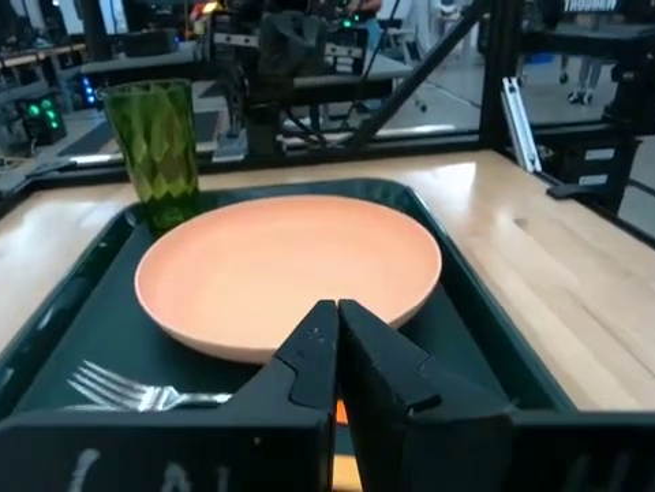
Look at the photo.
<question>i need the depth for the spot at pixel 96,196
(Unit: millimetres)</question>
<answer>around 632 millimetres</answer>
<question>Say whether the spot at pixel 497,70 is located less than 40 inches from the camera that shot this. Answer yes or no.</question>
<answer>yes</answer>
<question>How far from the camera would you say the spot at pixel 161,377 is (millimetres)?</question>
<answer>around 298 millimetres</answer>
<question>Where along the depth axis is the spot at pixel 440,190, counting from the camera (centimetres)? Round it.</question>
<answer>around 58 centimetres</answer>
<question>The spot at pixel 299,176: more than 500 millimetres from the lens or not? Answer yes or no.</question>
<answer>yes</answer>
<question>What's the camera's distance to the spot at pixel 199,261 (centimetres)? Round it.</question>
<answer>around 41 centimetres</answer>
